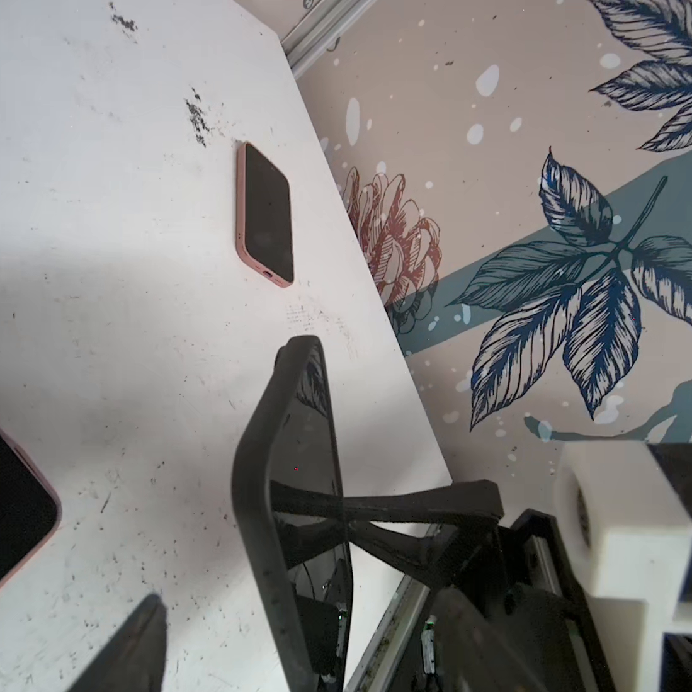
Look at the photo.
- Would the bare phone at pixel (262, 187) be described as being to the right of the gripper?
= No.
- As seen in this image, should the gripper go up or down to move away from the bare phone?
= down
